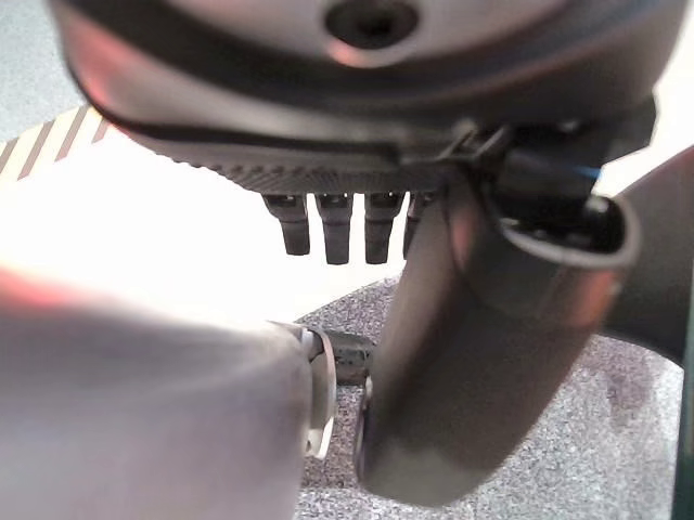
Input: How far does the spot at (11, 30) lie from the point of view of this shot? Report lengths in inches.
Output: around 24.4 inches
Input: How far off is the spot at (568, 406) from whoever took this picture? Report lengths in inches.
Output: around 19.2 inches
Input: From where this photo was taken, how far away is the spot at (105, 445)? Report lengths in inches.
Output: around 2.9 inches
Input: Distance, the spot at (568, 493) to the spot at (638, 423)? Report lengths in inches.
Output: around 6.2 inches
Input: Could you check if the spot at (567, 477) is closer to the camera than 10 inches? True or false?
Output: false
Input: how far away is the spot at (638, 423) from the camera in this shot
Report lengths in inches.
Output: around 19.6 inches
Input: how far apart the spot at (643, 501) and the spot at (568, 406)
Report lengths in inches.
Output: around 6.6 inches
Input: Say whether the spot at (568, 493) is located less than 34 inches from the camera that shot this. True or false?
Output: true
